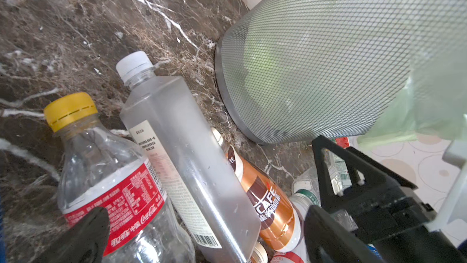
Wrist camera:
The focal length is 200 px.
Suppose the picture is mirrored top-to-bottom. Is the frosted bottle at <162, 118> then to the right or left of the brown-labelled bottle at <280, 227>?
(a) right
(b) left
b
Zoomed in at the top of this image and scrolling down, which of the brown-labelled bottle at <280, 227> or the frosted bottle at <162, 118> comes into view first?
(a) the frosted bottle
(b) the brown-labelled bottle
a
Which side of the frosted bottle at <162, 118>, left or right as the camera sees it, would you poke so that it slides closer to the brown-labelled bottle at <280, 227>?
(a) right
(b) left
b
